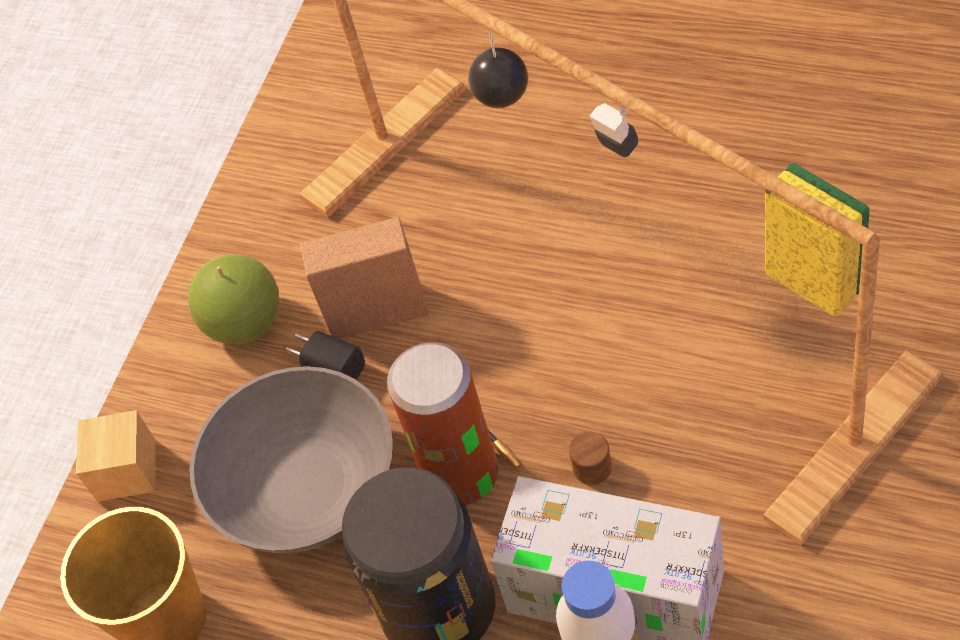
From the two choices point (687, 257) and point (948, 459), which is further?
point (687, 257)

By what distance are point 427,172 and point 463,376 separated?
309mm

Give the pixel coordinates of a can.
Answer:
(444,418)

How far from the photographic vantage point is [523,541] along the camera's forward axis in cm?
101.0

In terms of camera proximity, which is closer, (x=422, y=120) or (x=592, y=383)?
(x=592, y=383)

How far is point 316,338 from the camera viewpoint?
118.3cm

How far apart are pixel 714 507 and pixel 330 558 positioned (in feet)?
0.860

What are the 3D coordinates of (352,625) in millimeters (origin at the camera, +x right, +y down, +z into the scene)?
(-85, 203, 1084)

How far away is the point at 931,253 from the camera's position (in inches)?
46.28

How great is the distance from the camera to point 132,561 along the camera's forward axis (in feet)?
3.586

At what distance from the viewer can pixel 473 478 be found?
1.091m

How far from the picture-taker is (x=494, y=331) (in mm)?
1195

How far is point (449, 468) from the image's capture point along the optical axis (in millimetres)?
1071

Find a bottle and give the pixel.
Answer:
[594, 605]

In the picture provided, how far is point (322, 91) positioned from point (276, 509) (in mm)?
386

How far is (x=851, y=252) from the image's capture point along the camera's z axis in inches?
37.06

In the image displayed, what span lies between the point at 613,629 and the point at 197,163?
1.477 m

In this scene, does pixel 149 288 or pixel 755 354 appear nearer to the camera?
pixel 755 354

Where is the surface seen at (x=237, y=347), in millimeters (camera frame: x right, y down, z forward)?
(-181, 21, 1222)
